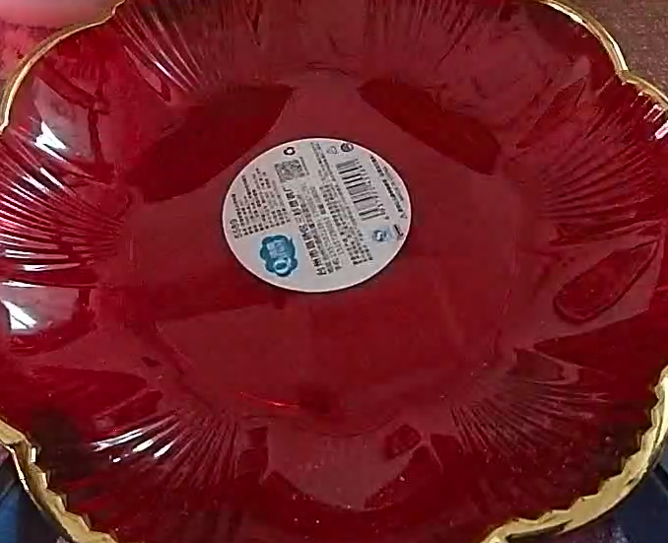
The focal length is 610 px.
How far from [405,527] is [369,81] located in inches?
4.52

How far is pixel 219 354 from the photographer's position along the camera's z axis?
123mm

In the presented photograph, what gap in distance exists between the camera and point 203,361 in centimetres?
12.2

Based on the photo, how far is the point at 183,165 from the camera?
147mm

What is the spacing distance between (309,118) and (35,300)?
0.269 feet

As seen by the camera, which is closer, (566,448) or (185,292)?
(566,448)

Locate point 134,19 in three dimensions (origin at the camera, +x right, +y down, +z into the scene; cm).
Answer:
(-5.4, -6.7, 14.6)

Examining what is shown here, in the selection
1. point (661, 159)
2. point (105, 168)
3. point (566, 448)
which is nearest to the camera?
point (566, 448)

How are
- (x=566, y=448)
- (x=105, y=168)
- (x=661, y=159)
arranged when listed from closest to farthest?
1. (x=566, y=448)
2. (x=661, y=159)
3. (x=105, y=168)

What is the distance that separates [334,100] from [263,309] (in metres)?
0.062

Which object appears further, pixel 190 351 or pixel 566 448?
pixel 190 351

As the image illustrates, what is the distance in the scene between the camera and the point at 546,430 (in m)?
0.100

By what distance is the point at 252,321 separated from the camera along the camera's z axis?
12.7 cm

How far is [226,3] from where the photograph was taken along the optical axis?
0.153 metres

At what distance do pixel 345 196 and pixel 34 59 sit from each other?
8.7 centimetres

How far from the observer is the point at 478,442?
0.105 m

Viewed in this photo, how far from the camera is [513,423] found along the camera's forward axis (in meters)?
0.106

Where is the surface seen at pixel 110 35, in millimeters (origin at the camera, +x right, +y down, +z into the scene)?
(-59, -61, 143)

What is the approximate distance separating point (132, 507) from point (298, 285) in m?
0.060

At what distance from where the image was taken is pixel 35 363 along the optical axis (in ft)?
0.339

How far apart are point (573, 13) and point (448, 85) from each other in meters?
0.039

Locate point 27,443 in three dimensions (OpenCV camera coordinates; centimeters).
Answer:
(-5.1, 2.9, 8.9)

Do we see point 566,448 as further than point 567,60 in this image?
No
